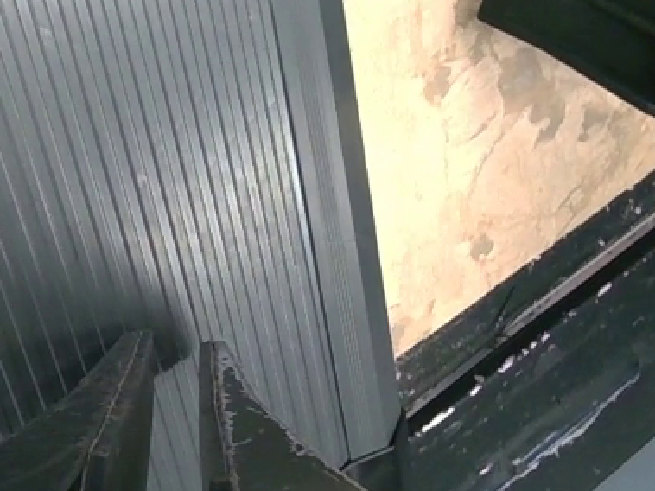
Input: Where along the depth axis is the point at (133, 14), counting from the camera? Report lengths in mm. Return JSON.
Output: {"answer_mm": 134}
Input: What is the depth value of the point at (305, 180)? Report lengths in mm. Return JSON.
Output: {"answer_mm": 164}
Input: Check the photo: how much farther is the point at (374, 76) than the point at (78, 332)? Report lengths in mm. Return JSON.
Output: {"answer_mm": 147}
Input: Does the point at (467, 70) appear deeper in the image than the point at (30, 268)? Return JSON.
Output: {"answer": true}
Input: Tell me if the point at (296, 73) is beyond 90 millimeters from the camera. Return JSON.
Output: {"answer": true}
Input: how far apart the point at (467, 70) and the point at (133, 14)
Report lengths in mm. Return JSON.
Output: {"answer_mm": 206}
